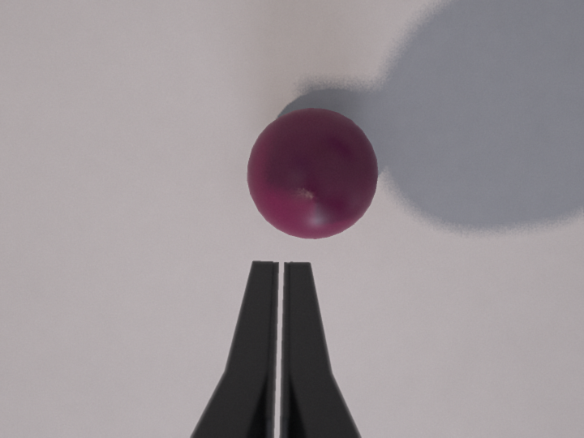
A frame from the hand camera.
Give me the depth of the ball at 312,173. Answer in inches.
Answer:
About 5.3 inches
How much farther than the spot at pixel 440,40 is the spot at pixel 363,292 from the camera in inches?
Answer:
About 1.5 inches
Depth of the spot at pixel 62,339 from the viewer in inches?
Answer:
About 8.1 inches
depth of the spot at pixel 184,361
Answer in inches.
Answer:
About 8.3 inches
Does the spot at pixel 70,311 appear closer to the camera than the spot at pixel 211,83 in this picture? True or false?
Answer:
False
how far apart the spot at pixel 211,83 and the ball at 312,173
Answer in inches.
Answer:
About 2.1 inches
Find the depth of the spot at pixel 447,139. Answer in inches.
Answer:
About 6.7 inches
